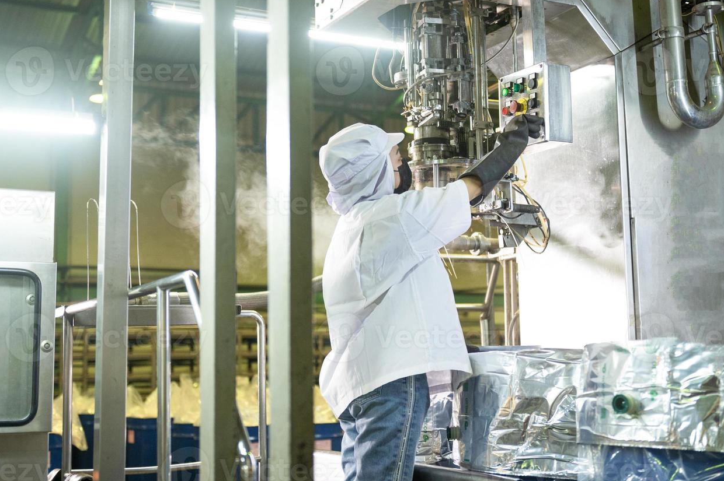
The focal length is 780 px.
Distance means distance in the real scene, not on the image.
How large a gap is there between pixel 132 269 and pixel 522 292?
28.4 feet

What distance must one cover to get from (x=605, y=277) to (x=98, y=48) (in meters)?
8.66

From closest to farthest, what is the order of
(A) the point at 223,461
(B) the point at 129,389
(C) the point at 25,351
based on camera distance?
(A) the point at 223,461 → (C) the point at 25,351 → (B) the point at 129,389

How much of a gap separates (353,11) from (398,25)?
19 cm

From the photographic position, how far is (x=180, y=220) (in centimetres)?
1121

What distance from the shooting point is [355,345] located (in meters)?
2.39

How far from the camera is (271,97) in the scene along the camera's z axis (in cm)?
136

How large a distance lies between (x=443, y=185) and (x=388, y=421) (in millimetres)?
989

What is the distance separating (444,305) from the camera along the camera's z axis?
241cm

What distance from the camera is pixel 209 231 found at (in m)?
1.51

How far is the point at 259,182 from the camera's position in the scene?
11.4 meters

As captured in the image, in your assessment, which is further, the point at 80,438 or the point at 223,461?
the point at 80,438

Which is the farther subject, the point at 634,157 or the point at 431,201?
the point at 634,157

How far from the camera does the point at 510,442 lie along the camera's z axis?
7.25 ft

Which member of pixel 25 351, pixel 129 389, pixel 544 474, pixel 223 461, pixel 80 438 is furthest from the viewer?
pixel 129 389

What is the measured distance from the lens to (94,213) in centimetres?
1026

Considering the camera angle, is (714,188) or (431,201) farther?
(714,188)

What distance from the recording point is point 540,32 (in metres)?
2.80

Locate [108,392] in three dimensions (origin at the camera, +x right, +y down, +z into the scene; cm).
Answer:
(-79, 47, 247)

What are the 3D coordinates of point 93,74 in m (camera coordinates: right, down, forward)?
(-3.65, -2.26, 10.67)

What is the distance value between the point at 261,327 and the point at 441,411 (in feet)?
3.47

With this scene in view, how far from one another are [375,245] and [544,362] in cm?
59

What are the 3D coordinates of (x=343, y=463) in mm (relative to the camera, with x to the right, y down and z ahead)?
(-57, 696, 2456)
